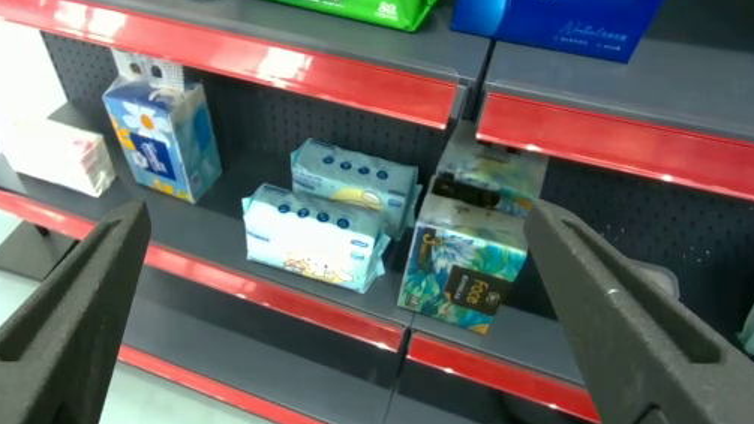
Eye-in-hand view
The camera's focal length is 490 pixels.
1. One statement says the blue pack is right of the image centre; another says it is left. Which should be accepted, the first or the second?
the first
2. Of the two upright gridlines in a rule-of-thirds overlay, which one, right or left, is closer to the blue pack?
right
